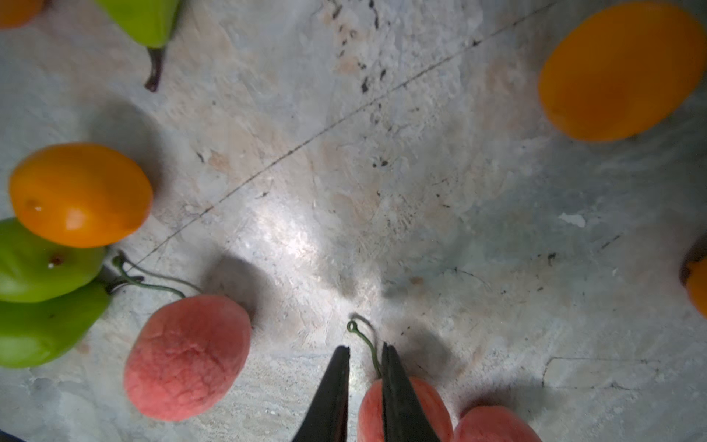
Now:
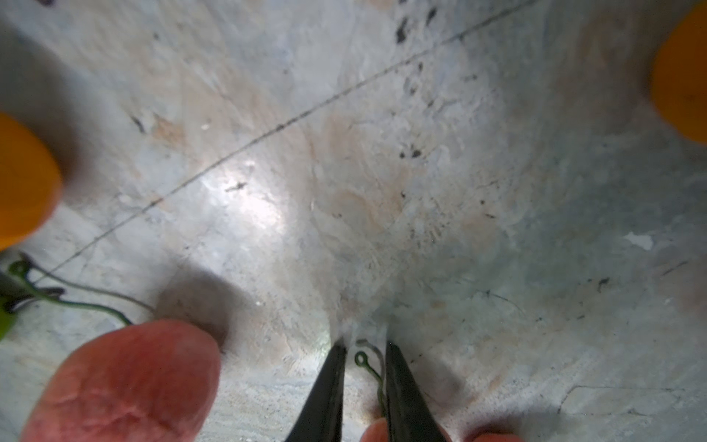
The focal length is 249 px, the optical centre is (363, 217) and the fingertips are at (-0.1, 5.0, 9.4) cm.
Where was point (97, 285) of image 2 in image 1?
[166, 273]
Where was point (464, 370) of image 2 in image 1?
[447, 342]
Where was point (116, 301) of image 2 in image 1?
[178, 285]
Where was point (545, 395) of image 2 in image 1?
[526, 366]
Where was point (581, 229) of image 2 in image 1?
[521, 212]
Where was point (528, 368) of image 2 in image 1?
[504, 339]
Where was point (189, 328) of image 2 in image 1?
[230, 300]
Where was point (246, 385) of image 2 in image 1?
[270, 357]
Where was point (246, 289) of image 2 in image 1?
[269, 272]
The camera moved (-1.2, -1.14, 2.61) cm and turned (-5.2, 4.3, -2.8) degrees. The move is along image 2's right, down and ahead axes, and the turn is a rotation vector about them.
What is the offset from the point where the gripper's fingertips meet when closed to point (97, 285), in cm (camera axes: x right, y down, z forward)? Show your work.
Same point in image 1: (166, 273)
Lens distortion: small
Without the rotation = (166, 273) rotated by (5.2, -4.3, 2.8) degrees = (135, 242)
Disparity in y = 242 - 285 = -43 px
Pixels from centre = 242 - 217 = 25 px
Depth = (focal length · move down - pixels from centre · move ahead) / disparity = (249 · (-1.14) - 25 · 2.61) / (-43) = (-283.86 - 65.25) / (-43) = -349.11 / (-43) = 8.1 cm
Right of the camera = (x - centre x) · depth / focal length = (97 - 363) · 8.1 / 249 = -8.7 cm
Down from the camera = (y - centre y) · depth / focal length = (285 - 217) · 8.1 / 249 = 2.2 cm
Offset = (right, down, depth) - fingertips = (-8.7, 2.2, 8.1) - (-0.1, 5.0, 9.4) = (-8.6, -2.8, -1.3) cm
Would closing now pinch that exact spot? no
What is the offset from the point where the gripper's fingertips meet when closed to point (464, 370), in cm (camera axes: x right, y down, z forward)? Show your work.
Same point in image 1: (447, 342)
Lens distortion: small
Without the rotation = (447, 342) rotated by (5.2, -4.3, 2.8) degrees = (419, 316)
Disparity in y = 316 - 370 = -54 px
Pixels from centre = 316 - 217 = 99 px
Depth = (focal length · move down - pixels from centre · move ahead) / disparity = (249 · (-1.14) - 99 · 2.61) / (-54) = (-283.86 - 258.39) / (-54) = -542.25 / (-54) = 10.0 cm
Right of the camera ≈ 4.0 cm
Down from the camera ≈ 5.8 cm
Offset = (right, down, depth) - fingertips = (4.0, 5.8, 10.0) - (-0.1, 5.0, 9.4) = (4.1, 0.8, 0.6) cm
Would closing now pinch that exact spot? maybe
